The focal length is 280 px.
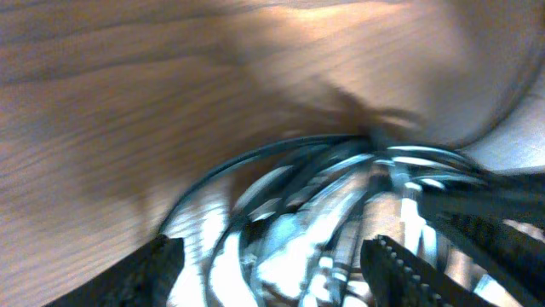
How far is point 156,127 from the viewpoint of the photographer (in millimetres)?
118

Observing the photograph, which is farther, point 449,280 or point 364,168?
point 364,168

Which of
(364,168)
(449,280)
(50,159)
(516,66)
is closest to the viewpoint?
(449,280)

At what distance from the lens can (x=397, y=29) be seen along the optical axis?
5.54 inches

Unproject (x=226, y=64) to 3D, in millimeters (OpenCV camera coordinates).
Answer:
(-21, -39, 122)

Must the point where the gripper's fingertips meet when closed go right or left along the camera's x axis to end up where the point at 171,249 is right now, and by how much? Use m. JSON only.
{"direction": "left", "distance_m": 0.036}

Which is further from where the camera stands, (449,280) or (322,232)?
(322,232)

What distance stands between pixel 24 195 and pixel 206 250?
76mm

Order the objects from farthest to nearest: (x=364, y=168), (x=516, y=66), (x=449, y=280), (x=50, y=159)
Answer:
(x=516, y=66) > (x=364, y=168) > (x=50, y=159) > (x=449, y=280)

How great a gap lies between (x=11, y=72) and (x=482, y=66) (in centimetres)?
22.6

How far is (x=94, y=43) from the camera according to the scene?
0.108m

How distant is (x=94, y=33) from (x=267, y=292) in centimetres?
14.0

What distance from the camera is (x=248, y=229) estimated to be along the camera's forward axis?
13.3 cm

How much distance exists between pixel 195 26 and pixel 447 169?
137 mm

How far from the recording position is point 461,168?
137 millimetres

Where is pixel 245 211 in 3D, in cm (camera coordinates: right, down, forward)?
(-1.4, 2.7, 13.2)

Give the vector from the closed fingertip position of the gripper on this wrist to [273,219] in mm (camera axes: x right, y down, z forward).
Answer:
(0, -2, 39)

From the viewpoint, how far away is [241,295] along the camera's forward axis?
13.6cm

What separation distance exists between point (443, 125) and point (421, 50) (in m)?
0.044

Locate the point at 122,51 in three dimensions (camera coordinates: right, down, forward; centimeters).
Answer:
(-6.2, -4.1, 11.1)

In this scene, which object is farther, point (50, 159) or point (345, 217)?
point (345, 217)

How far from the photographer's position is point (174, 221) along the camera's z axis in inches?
4.89

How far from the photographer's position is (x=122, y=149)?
115 mm

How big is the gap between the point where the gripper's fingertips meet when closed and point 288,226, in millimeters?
42

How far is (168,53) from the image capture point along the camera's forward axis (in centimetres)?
11.5

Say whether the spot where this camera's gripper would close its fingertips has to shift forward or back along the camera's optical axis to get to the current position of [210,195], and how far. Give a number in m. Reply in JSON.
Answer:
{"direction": "forward", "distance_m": 0.032}

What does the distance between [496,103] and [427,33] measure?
64 mm
